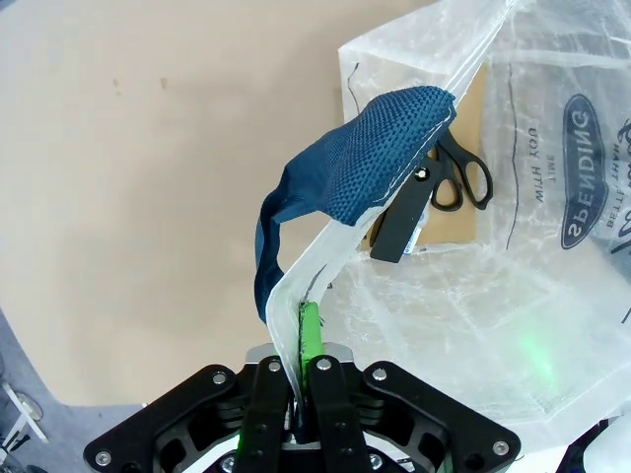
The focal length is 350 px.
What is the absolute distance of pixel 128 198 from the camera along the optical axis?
347mm

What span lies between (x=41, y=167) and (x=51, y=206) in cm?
5.0

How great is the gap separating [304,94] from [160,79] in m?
0.15

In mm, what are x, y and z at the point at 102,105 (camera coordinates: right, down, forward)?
(-239, -160, 313)

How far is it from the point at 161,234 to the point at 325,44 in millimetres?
268

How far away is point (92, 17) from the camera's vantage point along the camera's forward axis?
27.7cm

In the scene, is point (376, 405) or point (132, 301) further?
point (132, 301)

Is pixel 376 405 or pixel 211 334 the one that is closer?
pixel 376 405

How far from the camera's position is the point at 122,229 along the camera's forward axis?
14.05 inches

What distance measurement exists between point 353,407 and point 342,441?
1.3 centimetres

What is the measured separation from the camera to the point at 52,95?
0.976 feet

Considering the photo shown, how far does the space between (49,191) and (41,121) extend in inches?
3.38

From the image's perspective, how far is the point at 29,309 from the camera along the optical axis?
36.9 centimetres

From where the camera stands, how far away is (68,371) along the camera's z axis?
1.326ft

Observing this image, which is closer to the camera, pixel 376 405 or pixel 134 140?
pixel 376 405

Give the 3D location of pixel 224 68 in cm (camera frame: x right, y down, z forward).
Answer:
(-10.0, -18.8, 32.0)

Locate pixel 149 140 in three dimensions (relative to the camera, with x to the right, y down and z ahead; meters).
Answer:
(-0.182, -0.119, 0.332)

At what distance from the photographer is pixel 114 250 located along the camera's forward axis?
0.36m

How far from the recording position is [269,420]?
86mm

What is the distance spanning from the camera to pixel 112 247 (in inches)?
14.24

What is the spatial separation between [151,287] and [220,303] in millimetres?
85
